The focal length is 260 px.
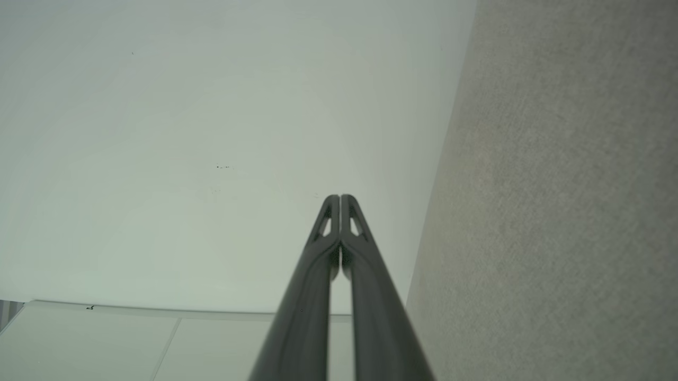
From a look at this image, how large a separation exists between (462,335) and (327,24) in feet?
1.748

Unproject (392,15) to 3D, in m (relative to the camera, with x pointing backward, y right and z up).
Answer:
(-0.484, 0.105, 0.329)

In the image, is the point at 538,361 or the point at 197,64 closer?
the point at 538,361

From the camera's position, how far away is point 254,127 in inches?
22.08

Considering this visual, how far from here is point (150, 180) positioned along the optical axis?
0.617 metres

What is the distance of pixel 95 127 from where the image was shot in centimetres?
55.4

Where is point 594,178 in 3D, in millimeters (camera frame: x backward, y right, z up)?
(-132, 138, 5)

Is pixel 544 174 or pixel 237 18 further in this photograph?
pixel 237 18

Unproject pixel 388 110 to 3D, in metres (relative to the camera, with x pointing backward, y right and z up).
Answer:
(-0.545, 0.108, 0.164)

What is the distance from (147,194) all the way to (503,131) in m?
0.748

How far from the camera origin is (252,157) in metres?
0.592

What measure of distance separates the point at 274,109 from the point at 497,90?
43.6 centimetres

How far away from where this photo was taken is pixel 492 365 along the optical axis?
0.709ft

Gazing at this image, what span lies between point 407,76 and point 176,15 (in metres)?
0.456

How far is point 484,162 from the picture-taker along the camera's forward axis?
23.0cm

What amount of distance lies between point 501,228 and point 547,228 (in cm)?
4.3

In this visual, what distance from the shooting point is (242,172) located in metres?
0.608

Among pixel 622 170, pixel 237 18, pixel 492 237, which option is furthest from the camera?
pixel 237 18

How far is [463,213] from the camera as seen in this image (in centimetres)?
26.7

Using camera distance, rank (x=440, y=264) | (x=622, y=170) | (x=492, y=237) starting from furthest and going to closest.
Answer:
1. (x=440, y=264)
2. (x=492, y=237)
3. (x=622, y=170)

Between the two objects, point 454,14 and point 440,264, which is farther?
point 454,14

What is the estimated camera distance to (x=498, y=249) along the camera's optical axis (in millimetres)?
210

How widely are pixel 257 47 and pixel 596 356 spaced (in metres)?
0.597
